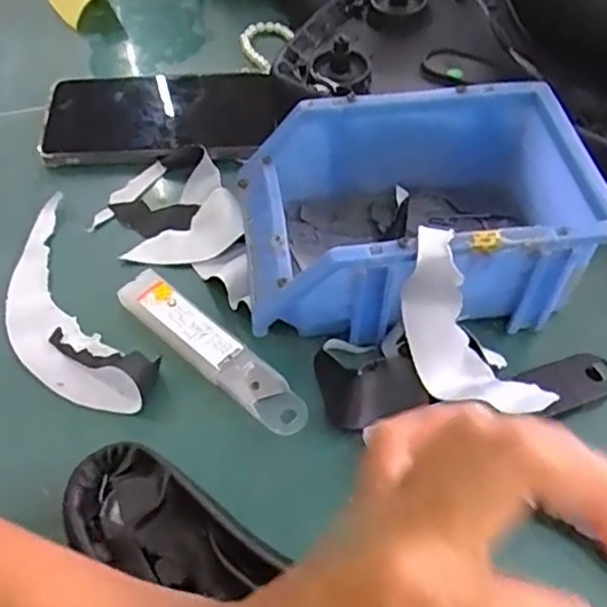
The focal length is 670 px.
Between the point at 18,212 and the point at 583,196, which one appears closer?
the point at 583,196

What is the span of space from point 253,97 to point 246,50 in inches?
4.07

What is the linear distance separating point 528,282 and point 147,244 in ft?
0.72

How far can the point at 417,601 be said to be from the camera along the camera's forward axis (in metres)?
0.16

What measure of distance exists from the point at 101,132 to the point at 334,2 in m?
0.20

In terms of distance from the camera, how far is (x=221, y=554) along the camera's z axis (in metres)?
0.25

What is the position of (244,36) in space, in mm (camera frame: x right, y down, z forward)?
(-49, -224, 544)

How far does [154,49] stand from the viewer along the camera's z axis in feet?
1.81

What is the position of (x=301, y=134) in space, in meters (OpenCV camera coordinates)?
(-0.001, -0.097, 0.379)

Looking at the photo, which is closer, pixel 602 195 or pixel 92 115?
pixel 602 195

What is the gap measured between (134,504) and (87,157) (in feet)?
0.88

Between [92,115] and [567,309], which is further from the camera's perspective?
[92,115]

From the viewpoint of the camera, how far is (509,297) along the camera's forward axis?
358 millimetres

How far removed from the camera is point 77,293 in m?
0.38

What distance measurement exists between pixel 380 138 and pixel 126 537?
25.6cm

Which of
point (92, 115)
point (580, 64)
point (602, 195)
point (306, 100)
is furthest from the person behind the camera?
point (92, 115)

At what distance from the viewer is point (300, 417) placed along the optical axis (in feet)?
1.11

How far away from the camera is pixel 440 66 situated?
448 mm

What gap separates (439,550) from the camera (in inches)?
6.77

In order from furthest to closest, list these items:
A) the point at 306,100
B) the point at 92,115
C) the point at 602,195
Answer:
the point at 92,115, the point at 306,100, the point at 602,195

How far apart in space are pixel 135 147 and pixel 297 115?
0.446 ft

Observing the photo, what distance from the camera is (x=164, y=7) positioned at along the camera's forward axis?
594mm

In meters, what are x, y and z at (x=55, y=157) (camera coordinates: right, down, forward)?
(-0.171, -0.101, 0.446)
